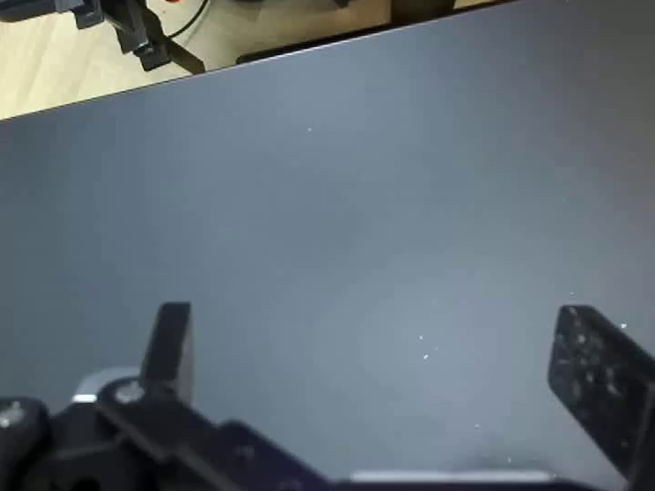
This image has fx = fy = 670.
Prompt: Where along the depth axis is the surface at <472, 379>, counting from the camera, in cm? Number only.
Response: 45.1

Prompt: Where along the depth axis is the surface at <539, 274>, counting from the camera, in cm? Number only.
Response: 44.3

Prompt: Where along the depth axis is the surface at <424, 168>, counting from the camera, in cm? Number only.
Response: 44.4

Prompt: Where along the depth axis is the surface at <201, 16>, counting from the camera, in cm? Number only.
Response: 127.6

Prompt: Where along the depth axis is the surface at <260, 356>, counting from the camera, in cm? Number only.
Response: 46.2

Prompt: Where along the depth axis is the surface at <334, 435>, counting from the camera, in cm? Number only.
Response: 46.1

